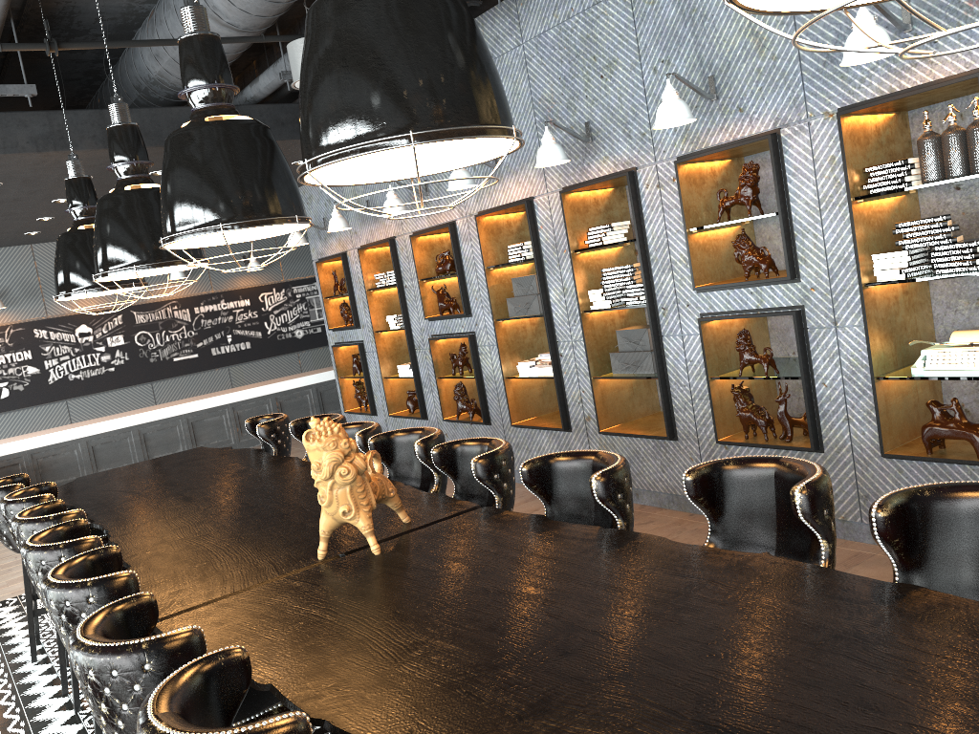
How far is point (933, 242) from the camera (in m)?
4.237
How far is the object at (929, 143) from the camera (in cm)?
407.0
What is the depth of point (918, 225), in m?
4.243
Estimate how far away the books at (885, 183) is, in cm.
433.2
